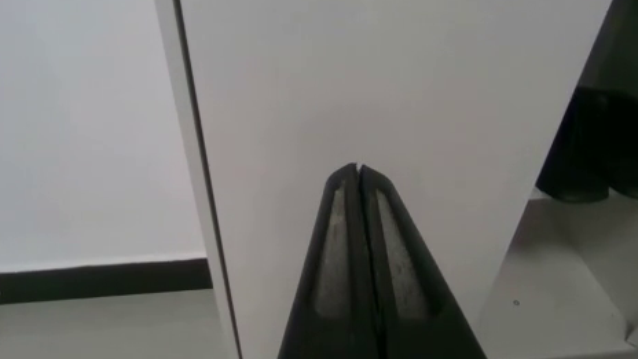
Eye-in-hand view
Pixel x=178, y=51 and pixel x=556, y=74 differ in depth, and the closer of them is pixel x=178, y=51.
Between pixel x=160, y=103 and pixel x=414, y=160, the one closer to the camera is pixel x=414, y=160.
The photo places pixel x=209, y=161 at a depth of 25.7 centimeters.
The distance separating pixel x=612, y=257 and pixel x=557, y=279 is roughly 7.0 centimeters.
Measured from the camera, pixel x=557, y=279 is 58.2 centimeters away.
The z-distance from the camera to pixel x=612, y=257 is 55.2 centimeters.
